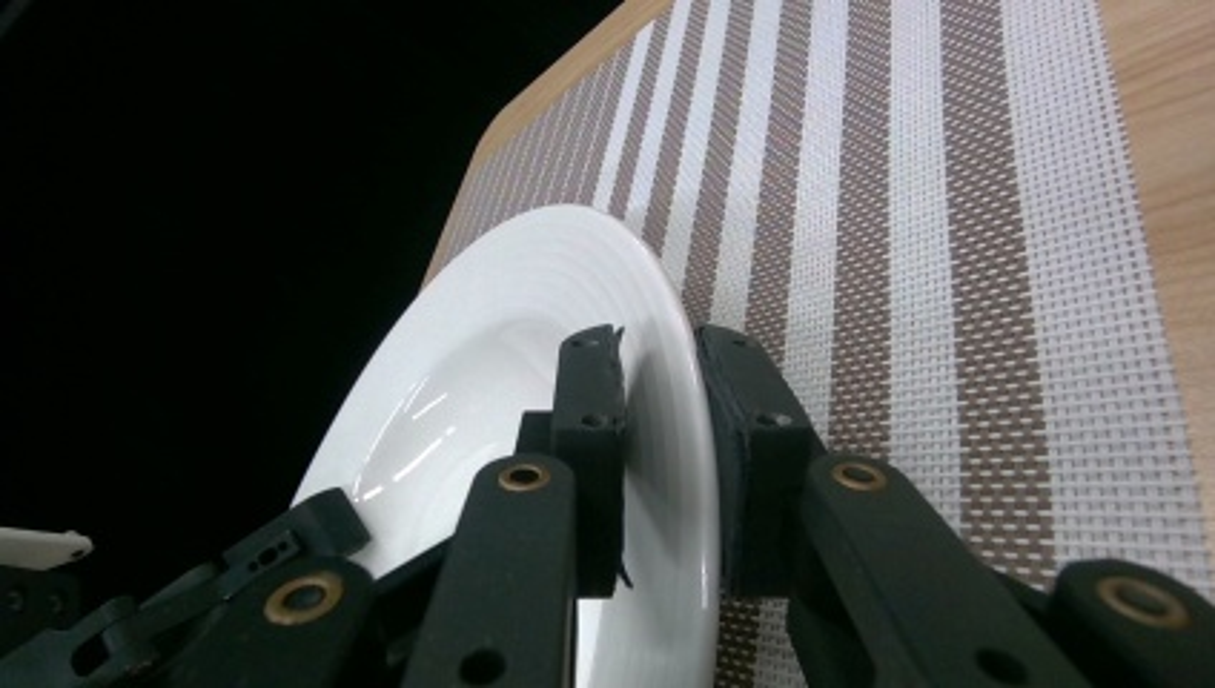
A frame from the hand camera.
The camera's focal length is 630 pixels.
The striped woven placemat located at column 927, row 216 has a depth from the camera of 11.7 cm.
